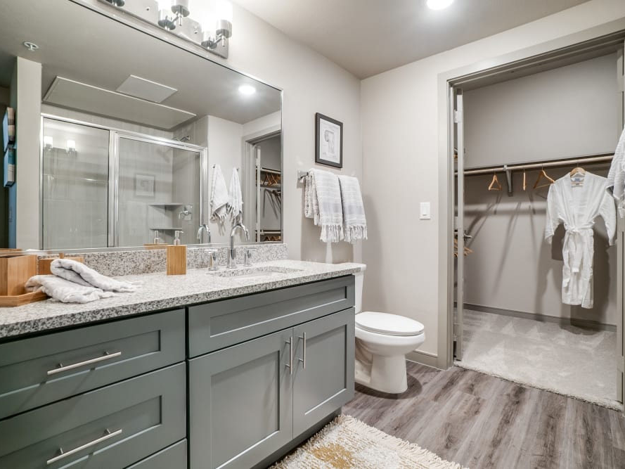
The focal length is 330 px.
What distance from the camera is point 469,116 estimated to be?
3.91 m

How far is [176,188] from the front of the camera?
1.70 metres

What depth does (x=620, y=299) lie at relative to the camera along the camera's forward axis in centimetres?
181

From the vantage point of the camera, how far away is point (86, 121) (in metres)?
1.42

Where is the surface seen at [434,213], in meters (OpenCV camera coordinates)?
(0.93, -0.16, 2.48)

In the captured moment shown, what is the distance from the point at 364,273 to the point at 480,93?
8.84ft

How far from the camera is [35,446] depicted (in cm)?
80

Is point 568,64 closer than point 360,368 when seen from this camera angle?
No

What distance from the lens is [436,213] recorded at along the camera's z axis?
2465mm

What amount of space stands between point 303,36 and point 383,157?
3.65 feet

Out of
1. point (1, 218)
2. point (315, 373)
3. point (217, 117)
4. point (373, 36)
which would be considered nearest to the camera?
point (1, 218)

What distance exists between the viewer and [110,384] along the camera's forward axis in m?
0.91

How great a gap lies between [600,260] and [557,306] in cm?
61

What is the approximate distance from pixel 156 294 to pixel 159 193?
0.76m

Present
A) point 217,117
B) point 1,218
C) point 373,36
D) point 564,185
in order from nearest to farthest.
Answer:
point 1,218
point 217,117
point 373,36
point 564,185

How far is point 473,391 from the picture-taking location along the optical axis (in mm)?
2107

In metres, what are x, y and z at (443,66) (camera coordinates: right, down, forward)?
(0.99, -1.26, 2.44)

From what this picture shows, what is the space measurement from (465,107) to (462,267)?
96.5 inches

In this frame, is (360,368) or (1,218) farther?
(360,368)

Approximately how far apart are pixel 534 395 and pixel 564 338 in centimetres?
135

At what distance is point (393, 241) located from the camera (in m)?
2.73

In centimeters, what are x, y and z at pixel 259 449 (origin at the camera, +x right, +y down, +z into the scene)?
(-21, 87, 131)

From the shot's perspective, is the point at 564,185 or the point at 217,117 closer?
the point at 217,117
